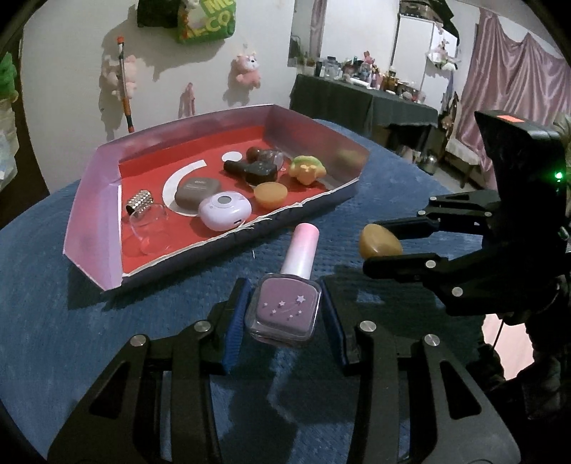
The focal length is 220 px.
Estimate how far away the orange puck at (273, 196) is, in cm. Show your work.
Actual span ≈ 3.6 cm
Opposite edges: (253, 196), (287, 196)
Apparent span = 287 − 253 = 34 px
Depth = focal length × actual span ÷ apparent span = 220 × 3.6 ÷ 34 = 23.3 cm
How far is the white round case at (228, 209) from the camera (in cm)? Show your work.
Actual span ≈ 5.1 cm
Opposite edges: (202, 221), (248, 200)
Apparent span = √((248 − 202)² + (221 − 200)²) = 51 px
Depth = focal length × actual span ÷ apparent span = 220 × 5.1 ÷ 51 = 22.0 cm
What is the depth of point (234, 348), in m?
0.079
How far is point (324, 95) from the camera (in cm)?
122.3
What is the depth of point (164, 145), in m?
0.289
